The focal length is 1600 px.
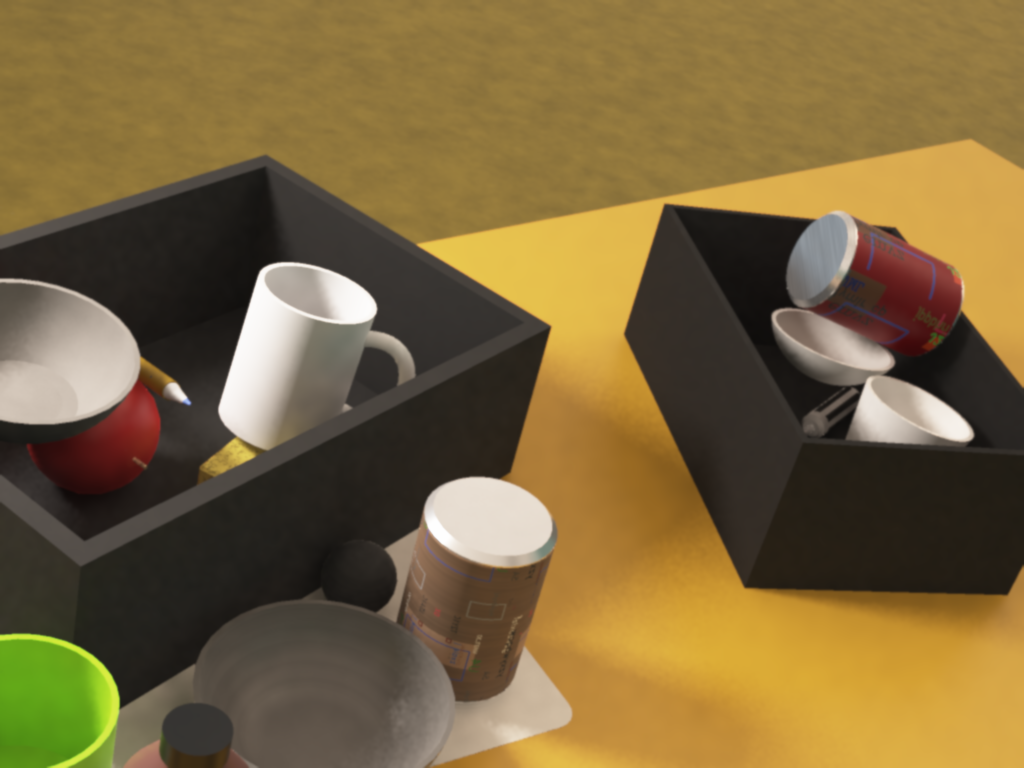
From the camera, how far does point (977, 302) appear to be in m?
1.472

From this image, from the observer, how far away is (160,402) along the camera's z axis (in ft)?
3.483

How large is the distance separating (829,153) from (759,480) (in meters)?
2.488

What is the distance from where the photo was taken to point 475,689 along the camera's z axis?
34.98 inches

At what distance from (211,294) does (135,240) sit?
0.342 ft

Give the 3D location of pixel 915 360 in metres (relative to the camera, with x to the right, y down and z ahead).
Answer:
(0.309, -0.018, 1.224)

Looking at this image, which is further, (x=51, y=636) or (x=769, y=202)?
(x=769, y=202)

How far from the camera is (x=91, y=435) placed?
3.023ft

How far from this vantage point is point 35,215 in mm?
2473

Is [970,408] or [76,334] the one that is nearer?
[76,334]

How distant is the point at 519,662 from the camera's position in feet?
3.073

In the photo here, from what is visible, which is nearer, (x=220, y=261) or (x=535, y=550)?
(x=535, y=550)

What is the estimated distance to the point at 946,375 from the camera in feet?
3.878

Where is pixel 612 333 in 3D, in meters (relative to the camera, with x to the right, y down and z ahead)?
(0.080, -0.040, 1.276)

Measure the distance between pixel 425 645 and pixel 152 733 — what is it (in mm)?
151

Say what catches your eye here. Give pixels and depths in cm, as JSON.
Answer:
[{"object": "screwdriver", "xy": [831, 412], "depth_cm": 120.7}, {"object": "can", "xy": [477, 581], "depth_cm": 84.3}]

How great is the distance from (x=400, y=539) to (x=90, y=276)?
0.264 m

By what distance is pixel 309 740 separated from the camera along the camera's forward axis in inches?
33.27
